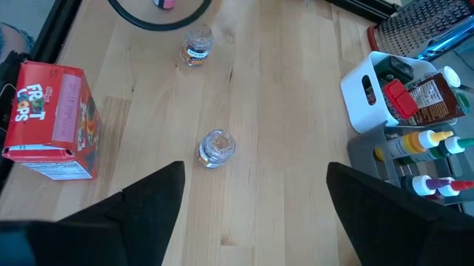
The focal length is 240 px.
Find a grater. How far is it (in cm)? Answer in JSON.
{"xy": [430, 26], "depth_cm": 48.1}
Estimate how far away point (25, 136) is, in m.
0.161
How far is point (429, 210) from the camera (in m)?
0.063
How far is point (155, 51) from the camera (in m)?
0.362
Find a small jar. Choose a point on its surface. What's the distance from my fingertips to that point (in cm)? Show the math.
Where the fingertips would meet: pixel (258, 172), depth ≈ 10.9 cm
Small jar: pixel (196, 47), depth ≈ 33.7 cm
Forward = object depth − fingertip depth = 33.7 − 10.9 = 22.8 cm
Right of the fingertips ≈ -6.5 cm
Down from the fingertips ≈ -13.7 cm
Straight-line distance = √(forward² + right² + down²) = √(22.8² + (-6.5)² + (-13.7)²) = 27.4 cm
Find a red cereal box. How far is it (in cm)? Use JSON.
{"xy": [52, 140], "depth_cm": 16.6}
